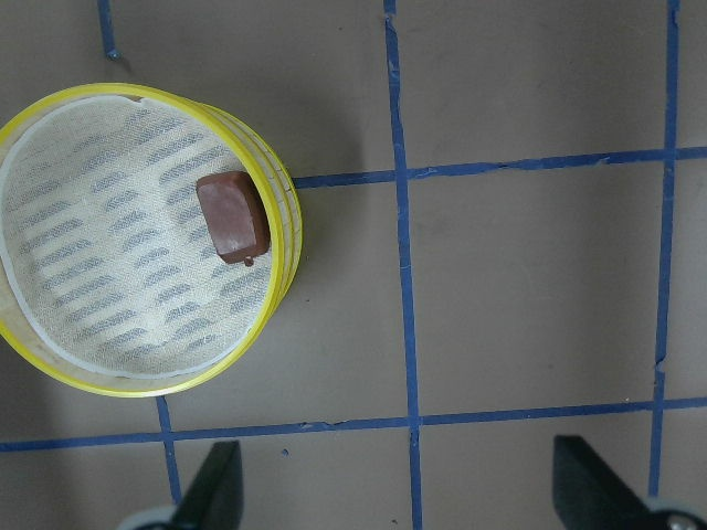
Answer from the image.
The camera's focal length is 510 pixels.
fingertips to the steamer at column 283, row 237 under 16 inches? Return JSON.
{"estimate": true}

